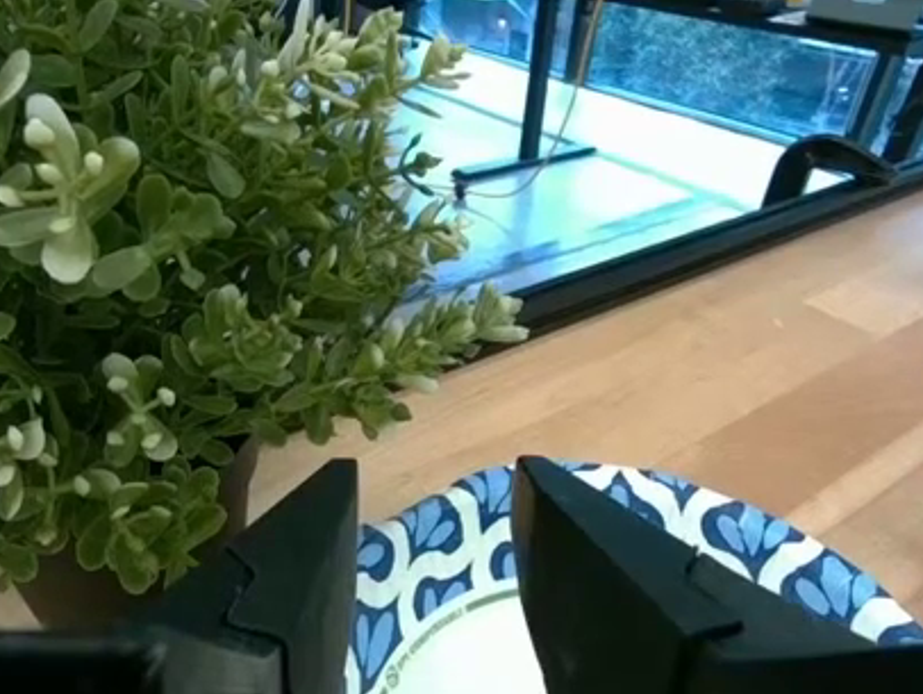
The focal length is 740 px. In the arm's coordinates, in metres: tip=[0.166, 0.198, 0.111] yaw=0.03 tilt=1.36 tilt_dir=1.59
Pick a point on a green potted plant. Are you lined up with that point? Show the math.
Green potted plant: at (35, 246)
Spot straight below the gripper: below the picture
Gap right in the picture ≈ -0.057 m
Gap up in the picture ≈ 0.009 m
Picture right, in the arm's axes = (cos(yaw), sin(yaw)) = (cos(0.03), sin(0.03)) = (1.000, 0.030)
Picture up, in the arm's axes = (-sin(yaw), cos(yaw)) = (-0.030, 1.000)
Move = gap right × picture right + gap up × picture up = -0.057 × (1.000, 0.030) + 0.009 × (-0.030, 1.000) = (-0.057, 0.007) m
Target = tip + move = (0.166, 0.198) + (-0.057, 0.007) = (0.109, 0.205) m
Distance to move = √((-0.057)² + 0.007²) = 0.057 m
Lined up (within 0.02 m)? 0.057 ≥ 0.02, so no
